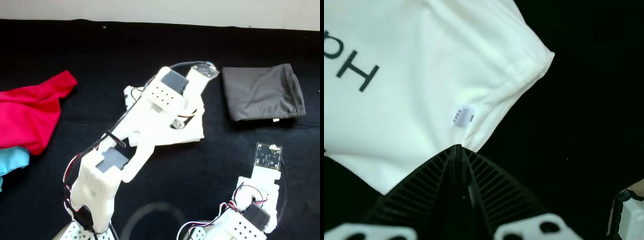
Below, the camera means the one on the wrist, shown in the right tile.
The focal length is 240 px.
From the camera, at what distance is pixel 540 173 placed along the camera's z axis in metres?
0.208

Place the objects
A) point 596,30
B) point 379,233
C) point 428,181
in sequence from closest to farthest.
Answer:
point 379,233 → point 428,181 → point 596,30

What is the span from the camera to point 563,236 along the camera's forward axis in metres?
0.074

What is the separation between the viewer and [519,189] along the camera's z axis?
97mm

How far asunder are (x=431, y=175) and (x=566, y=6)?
150mm

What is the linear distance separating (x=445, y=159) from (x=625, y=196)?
170 mm

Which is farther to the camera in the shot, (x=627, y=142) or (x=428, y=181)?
(x=627, y=142)

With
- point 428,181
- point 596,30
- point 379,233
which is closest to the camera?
point 379,233

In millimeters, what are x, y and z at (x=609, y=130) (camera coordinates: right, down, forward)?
(101, 8, 195)

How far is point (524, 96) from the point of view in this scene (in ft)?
0.633

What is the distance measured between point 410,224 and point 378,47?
14.2cm

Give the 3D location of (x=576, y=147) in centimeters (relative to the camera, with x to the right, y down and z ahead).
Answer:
(7.6, 2.3, 20.0)

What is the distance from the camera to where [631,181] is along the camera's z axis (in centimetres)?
20.4

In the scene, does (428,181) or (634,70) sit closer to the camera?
(428,181)

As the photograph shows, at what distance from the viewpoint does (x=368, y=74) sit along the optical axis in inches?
7.18

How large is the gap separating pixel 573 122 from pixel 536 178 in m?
0.057

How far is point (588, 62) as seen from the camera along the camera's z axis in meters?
0.183

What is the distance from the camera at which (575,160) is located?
0.203 meters

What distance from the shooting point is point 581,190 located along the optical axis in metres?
0.209

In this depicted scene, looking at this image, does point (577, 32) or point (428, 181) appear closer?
point (428, 181)

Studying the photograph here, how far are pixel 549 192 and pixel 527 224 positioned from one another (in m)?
0.143

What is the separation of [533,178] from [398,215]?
0.146 meters

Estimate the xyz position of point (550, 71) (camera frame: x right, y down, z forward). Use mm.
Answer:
(51, -37, 187)
